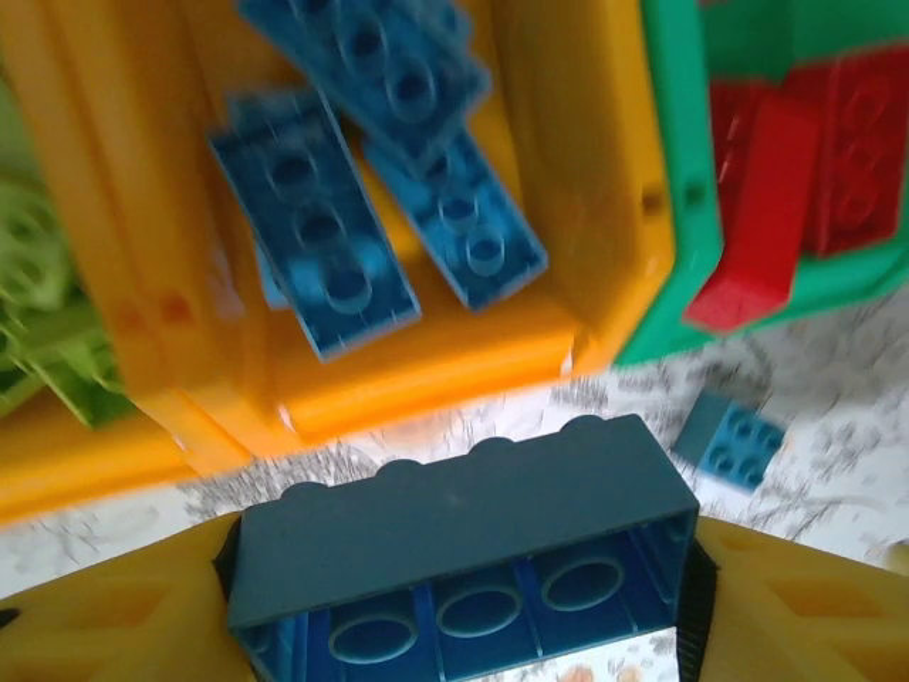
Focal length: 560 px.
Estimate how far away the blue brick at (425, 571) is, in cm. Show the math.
Physical span ≈ 6.4 cm
Opposite edges: (229, 618), (696, 508)
Span in the image = √((696 − 229)² + (618 − 508)²) = 480 px
Distance = focal length × physical span / span in the image = 560 × 6.4 / 480 = 7.5 cm
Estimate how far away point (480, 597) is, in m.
0.083
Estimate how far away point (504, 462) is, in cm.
8.6
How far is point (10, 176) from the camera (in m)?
0.139
